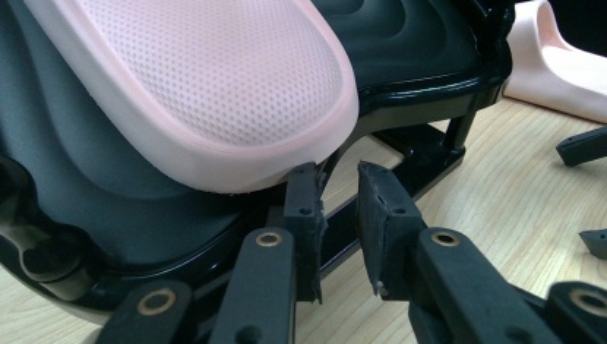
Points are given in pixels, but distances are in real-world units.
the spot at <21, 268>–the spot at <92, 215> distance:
22 mm
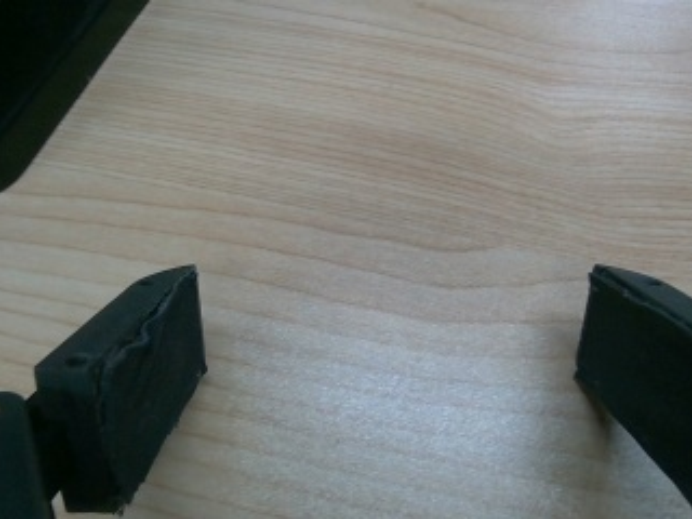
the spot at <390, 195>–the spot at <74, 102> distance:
106 mm
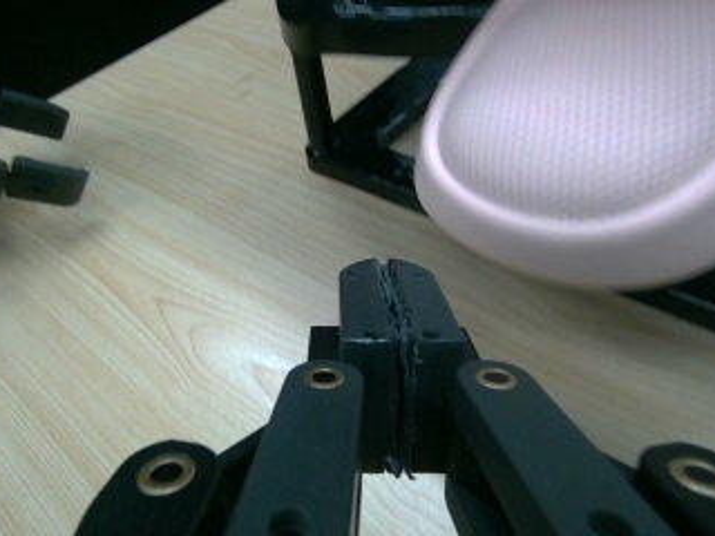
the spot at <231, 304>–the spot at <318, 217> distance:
72 mm
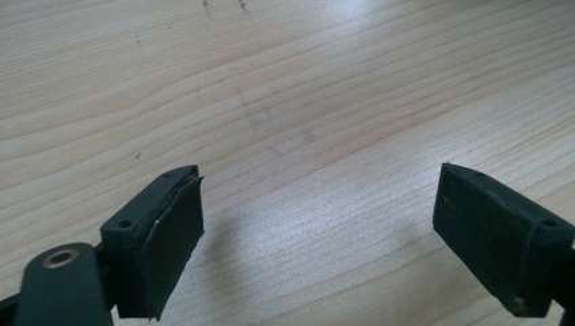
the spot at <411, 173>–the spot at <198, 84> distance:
111 mm
